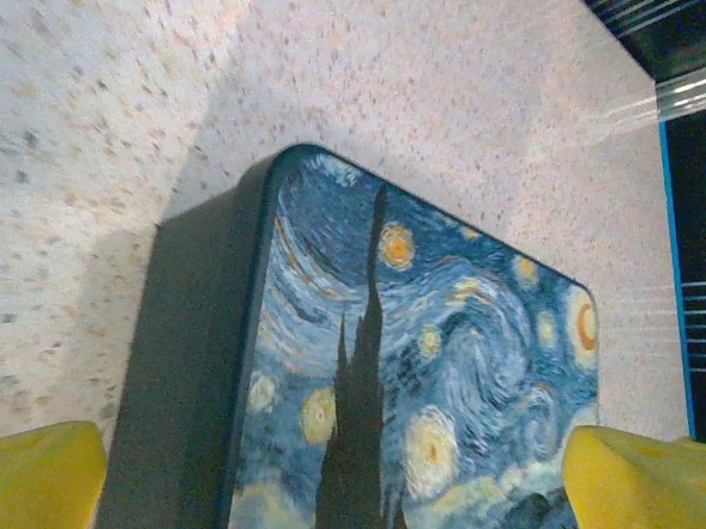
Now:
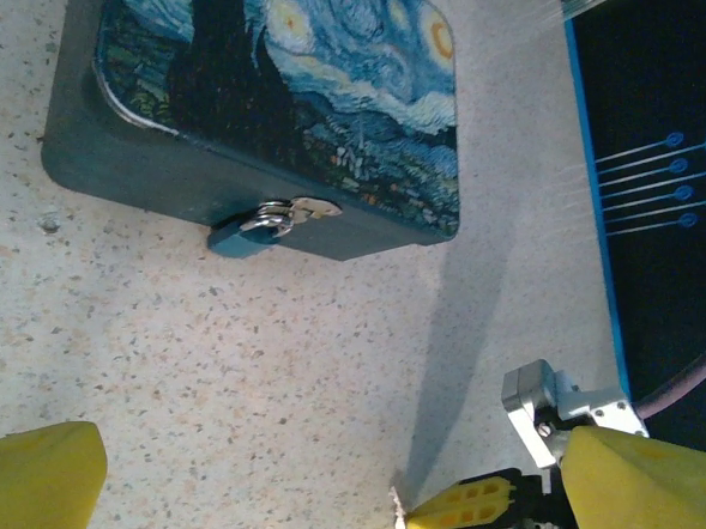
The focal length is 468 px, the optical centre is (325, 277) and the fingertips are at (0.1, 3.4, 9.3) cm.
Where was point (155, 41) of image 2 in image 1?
out of view
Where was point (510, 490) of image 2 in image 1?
out of view
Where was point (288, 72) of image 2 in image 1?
out of view
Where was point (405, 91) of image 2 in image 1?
[551, 440]
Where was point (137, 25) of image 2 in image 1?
out of view
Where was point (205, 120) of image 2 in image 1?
out of view
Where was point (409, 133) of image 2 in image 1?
[552, 500]
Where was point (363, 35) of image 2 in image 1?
[511, 395]
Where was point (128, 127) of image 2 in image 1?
out of view
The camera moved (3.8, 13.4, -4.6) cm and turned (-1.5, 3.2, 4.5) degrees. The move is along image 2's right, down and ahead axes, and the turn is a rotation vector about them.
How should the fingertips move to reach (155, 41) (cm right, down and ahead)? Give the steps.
In image 1: out of view, so can't triangulate
Depth by eye ~ 13.2 cm
Right of the camera = (x - centre x) * depth / focal length = (155 - 325) * 13.2 / 468 = -4.8 cm
Down from the camera = (y - centre y) * depth / focal length = (41 - 277) * 13.2 / 468 = -6.7 cm
Offset = (right, down, depth) - fingertips = (-4.8, -6.7, 13.2) - (0.1, 3.4, 9.3) = (-4.9, -10.1, 3.9) cm
Between the fingers? no
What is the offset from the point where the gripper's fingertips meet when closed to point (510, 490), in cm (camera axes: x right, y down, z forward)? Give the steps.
In image 1: out of view, so can't triangulate
Depth by eye ~ 25.4 cm
Right of the camera ~ 10.1 cm
Down from the camera ~ 11.7 cm
Offset = (right, down, depth) - fingertips = (10.1, 11.7, 25.4) - (0.1, 3.4, 9.3) = (10.0, 8.3, 16.1) cm
Between the fingers? no
